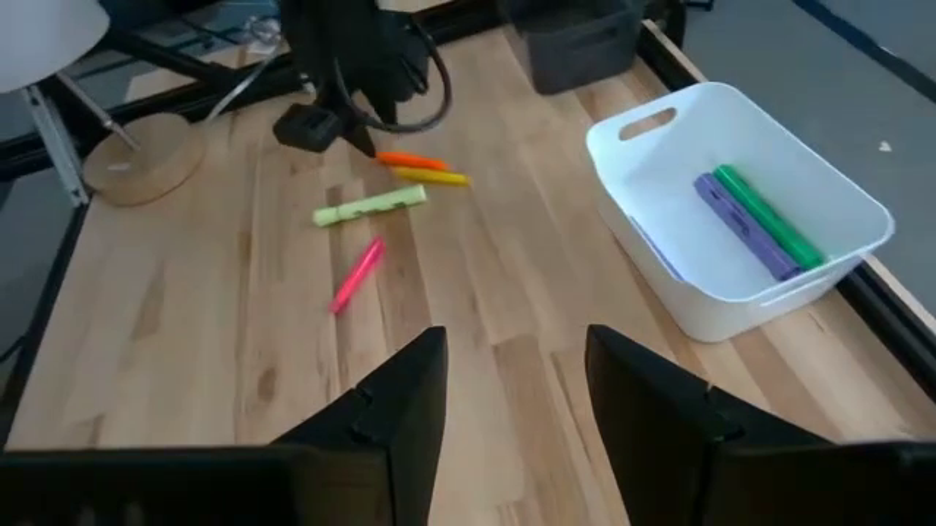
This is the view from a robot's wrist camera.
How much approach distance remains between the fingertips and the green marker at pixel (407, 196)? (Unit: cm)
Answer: 39.0 cm.
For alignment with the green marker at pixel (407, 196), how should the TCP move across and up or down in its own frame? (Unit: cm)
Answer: Left 8.4 cm / down 5.4 cm.
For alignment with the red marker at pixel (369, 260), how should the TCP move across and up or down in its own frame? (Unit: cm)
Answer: Left 11.6 cm / down 10.6 cm.
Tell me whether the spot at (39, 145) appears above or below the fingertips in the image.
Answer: Above.
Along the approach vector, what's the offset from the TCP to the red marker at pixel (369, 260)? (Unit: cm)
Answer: 33.8 cm.
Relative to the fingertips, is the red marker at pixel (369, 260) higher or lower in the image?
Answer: Higher.
